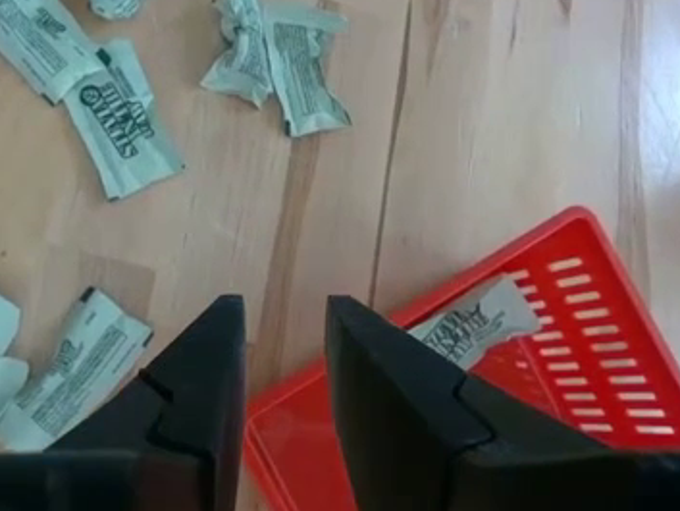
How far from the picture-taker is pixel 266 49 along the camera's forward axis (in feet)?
0.840

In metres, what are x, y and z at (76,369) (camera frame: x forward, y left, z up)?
(0.212, 0.093, -0.040)

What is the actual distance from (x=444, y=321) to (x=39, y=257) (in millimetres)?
159

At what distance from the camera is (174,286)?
23.4 cm

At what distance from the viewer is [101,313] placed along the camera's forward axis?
0.717 feet

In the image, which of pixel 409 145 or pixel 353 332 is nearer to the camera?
pixel 353 332

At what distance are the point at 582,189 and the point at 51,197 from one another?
24.0 cm

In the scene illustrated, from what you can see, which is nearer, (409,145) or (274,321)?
(274,321)

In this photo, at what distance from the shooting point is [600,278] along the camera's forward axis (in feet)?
0.810

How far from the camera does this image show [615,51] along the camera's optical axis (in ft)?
1.106

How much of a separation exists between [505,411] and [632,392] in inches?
8.32

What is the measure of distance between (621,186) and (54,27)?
26.8 centimetres

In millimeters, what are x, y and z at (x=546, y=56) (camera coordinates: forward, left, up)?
(319, -99, 97)

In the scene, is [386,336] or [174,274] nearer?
[386,336]

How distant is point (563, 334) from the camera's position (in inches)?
10.64

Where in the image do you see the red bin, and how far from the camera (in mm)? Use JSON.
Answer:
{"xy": [551, 359], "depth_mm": 280}

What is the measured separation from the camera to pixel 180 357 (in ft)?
0.258

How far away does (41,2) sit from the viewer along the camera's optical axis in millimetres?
223
